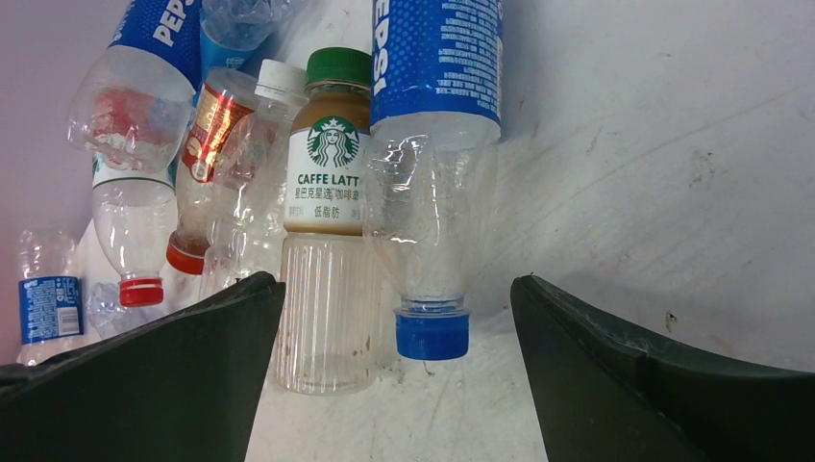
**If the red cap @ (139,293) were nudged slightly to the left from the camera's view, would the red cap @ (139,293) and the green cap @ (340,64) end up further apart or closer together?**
further apart

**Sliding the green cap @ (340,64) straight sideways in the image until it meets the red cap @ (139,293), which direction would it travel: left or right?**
left

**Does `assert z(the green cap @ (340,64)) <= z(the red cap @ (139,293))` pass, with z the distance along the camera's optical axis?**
yes

